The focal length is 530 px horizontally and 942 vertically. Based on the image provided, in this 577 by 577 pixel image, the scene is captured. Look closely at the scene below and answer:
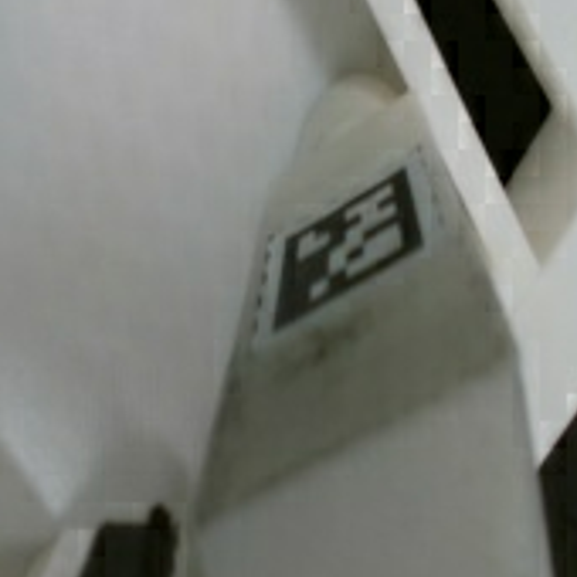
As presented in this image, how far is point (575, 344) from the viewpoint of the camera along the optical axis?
11.0 cm

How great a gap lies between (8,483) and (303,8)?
11.3cm

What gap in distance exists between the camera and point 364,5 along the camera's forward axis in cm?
12.4

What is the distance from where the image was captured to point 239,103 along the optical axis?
0.131m

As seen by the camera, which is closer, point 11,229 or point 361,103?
point 361,103

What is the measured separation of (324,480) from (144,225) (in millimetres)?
102

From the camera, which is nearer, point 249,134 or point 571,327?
point 571,327

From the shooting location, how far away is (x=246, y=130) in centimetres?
13.2

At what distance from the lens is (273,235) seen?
0.090 meters

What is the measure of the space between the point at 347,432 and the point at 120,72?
10.2cm

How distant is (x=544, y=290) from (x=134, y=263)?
0.099 m

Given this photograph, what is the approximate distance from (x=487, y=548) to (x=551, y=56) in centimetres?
7.1

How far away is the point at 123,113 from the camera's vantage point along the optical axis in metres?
0.134

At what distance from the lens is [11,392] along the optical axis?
15.4 centimetres

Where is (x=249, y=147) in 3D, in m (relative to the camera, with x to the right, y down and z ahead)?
(-0.010, -0.020, 0.133)

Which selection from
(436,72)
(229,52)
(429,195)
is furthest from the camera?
(229,52)

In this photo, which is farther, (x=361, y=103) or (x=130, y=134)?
(x=130, y=134)

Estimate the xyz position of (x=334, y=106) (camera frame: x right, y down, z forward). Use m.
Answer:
(0.010, -0.023, 0.120)

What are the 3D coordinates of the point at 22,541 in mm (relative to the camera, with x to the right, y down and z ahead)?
(-78, 42, 165)

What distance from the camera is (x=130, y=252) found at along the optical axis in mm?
142

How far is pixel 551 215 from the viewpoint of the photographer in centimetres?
11.0

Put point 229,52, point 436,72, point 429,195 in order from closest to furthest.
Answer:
point 429,195 < point 436,72 < point 229,52
